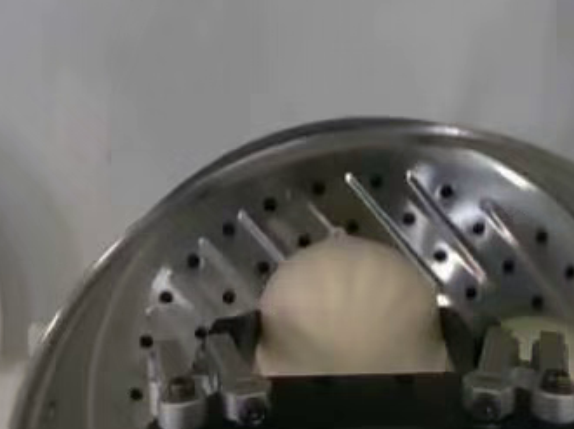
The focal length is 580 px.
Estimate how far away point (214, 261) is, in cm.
27.9
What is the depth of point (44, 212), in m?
0.412
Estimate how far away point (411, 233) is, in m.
0.286
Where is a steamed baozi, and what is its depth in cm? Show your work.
Position in the image: (341, 310)
Endpoints: (260, 304), (433, 299)
Size in the image = √((433 − 260)² + (304 − 299)²) = 173 px
True size ≈ 7.2 cm
Depth = focal length × true size / size in the image = 580 × 7.2 / 173 = 24.1 cm
